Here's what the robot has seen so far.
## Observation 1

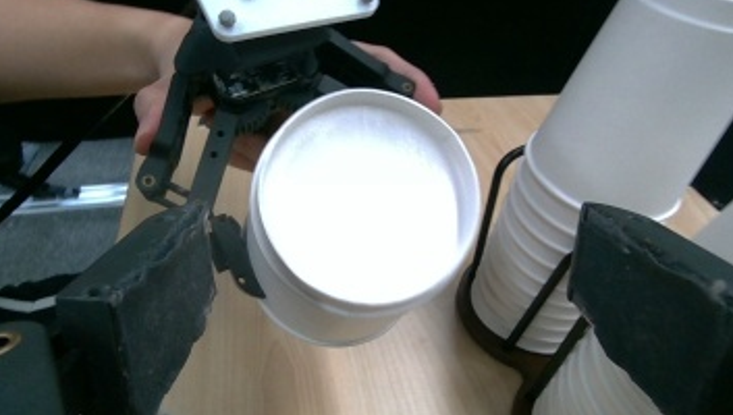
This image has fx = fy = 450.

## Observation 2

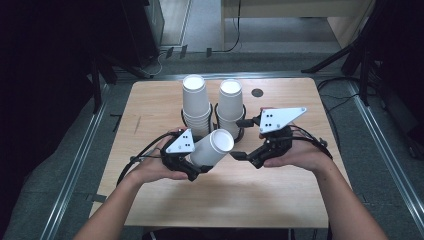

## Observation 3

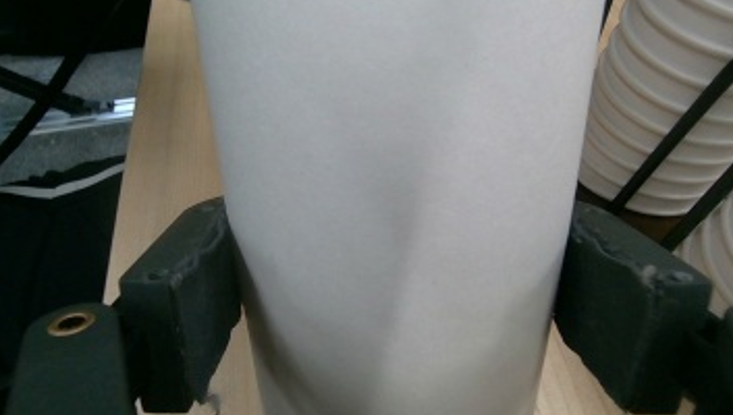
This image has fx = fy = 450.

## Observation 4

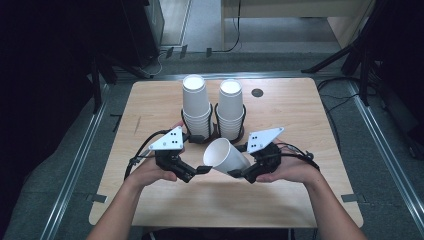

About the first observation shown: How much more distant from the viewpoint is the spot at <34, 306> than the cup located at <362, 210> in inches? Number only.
10.5
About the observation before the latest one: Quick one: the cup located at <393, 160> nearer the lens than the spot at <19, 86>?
Yes
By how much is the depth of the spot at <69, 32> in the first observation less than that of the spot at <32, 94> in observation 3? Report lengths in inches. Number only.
36.2
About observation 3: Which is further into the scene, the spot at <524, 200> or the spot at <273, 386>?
spot at <273, 386>
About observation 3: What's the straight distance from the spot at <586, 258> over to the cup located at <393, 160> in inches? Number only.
1.7
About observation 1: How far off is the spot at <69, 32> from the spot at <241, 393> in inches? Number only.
10.1
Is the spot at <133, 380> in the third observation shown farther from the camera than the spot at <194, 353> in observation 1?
No
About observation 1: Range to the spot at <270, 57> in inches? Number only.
7.4
